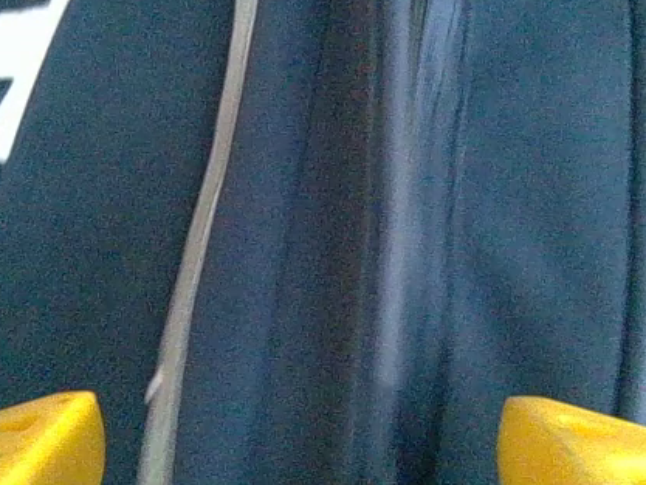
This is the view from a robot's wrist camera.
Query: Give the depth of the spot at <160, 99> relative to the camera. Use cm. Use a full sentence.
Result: Looking through the camera, the spot at <160, 99> is about 17.7 cm away.
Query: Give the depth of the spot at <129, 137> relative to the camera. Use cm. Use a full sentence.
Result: Looking through the camera, the spot at <129, 137> is about 17.5 cm away.
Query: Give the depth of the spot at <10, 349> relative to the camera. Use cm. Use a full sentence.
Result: Looking through the camera, the spot at <10, 349> is about 16.3 cm away.
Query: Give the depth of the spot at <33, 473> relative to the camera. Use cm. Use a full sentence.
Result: Looking through the camera, the spot at <33, 473> is about 7.0 cm away.
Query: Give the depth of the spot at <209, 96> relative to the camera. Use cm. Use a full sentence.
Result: Looking through the camera, the spot at <209, 96> is about 17.3 cm away.
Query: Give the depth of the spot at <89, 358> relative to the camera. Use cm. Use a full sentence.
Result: Looking through the camera, the spot at <89, 358> is about 15.6 cm away.
